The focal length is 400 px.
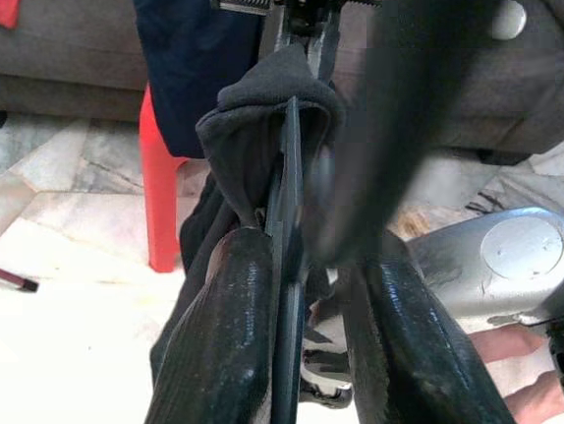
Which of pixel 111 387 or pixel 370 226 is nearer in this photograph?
pixel 370 226

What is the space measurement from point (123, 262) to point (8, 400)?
1.083 ft

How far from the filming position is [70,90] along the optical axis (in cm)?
94.9

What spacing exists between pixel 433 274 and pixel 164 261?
0.669m

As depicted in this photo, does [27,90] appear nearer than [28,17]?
No

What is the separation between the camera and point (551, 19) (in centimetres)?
87.4

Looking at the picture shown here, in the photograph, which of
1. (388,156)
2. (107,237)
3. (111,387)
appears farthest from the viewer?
(107,237)

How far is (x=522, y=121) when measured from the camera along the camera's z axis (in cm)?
101.1

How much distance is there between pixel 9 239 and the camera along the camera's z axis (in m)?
0.877

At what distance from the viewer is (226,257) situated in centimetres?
7.9

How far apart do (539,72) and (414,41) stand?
104.2 centimetres

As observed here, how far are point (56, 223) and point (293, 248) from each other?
979 millimetres

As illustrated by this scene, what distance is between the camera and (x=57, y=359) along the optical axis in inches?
29.95

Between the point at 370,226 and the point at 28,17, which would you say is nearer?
the point at 370,226

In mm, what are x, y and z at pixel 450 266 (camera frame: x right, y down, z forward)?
(135, 43, 317)

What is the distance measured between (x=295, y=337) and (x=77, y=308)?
87.1cm

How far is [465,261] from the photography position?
0.311 m

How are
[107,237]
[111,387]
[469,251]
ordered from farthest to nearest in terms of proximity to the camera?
[107,237]
[111,387]
[469,251]

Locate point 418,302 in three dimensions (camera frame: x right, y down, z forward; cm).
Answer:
(2.3, 1.6, 6.8)

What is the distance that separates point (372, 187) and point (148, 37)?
48.8 cm

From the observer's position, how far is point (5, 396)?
0.712 metres

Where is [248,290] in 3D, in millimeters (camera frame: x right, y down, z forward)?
(-6, 14, 68)

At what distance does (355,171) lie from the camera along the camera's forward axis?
0.280 feet
